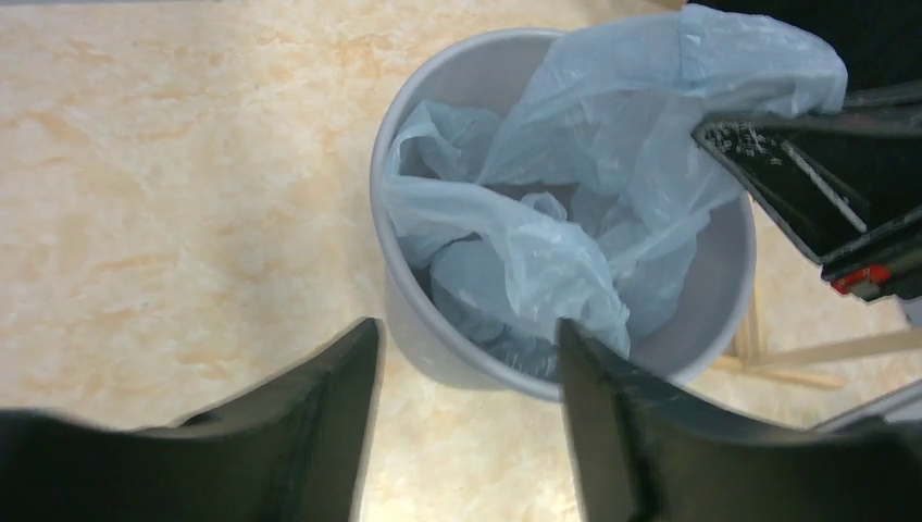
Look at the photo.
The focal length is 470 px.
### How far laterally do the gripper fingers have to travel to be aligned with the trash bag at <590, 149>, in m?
0.071 m to the right.

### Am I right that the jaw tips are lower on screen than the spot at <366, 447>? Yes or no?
No.

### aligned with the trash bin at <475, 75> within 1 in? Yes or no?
No.

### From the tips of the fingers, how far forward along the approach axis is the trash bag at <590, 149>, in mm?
Around 144 mm.

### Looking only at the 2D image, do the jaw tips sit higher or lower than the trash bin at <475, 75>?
Lower.

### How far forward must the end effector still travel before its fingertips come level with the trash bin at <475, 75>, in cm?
Around 22.0 cm.

